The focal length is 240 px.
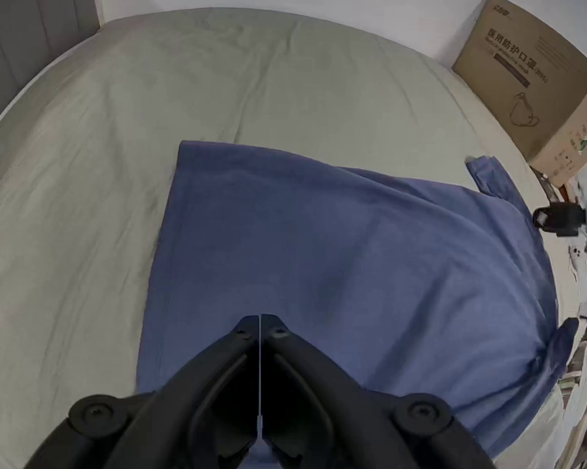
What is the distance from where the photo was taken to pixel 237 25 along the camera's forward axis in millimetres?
438

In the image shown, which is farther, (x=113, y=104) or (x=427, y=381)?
(x=113, y=104)

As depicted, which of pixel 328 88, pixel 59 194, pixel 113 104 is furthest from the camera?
pixel 328 88

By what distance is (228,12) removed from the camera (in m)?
0.505

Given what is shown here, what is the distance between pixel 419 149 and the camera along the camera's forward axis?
0.317m

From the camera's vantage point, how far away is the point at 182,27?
0.400 meters

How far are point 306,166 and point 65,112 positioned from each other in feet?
1.236

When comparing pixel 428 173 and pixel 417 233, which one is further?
pixel 428 173

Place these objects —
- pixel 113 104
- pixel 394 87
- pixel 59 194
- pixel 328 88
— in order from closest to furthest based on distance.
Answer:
pixel 59 194 → pixel 113 104 → pixel 328 88 → pixel 394 87

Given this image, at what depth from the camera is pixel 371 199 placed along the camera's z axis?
0.242m

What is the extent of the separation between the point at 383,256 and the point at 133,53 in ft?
1.851

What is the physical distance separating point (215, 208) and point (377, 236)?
0.157 m

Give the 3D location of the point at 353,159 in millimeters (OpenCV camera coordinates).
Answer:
(73, -88, 268)

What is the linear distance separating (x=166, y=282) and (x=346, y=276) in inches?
5.84

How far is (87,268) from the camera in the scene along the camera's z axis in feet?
0.483

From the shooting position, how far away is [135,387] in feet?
0.404

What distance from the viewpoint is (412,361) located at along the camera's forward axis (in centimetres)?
17.9

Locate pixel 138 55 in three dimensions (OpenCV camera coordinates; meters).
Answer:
(-0.295, -0.359, 0.305)

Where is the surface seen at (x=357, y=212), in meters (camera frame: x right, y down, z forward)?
(0.064, -0.021, 0.231)

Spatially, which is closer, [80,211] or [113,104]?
[80,211]

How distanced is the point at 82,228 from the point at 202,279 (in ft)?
0.427

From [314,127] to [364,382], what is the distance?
282mm

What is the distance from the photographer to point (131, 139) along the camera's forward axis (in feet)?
0.697
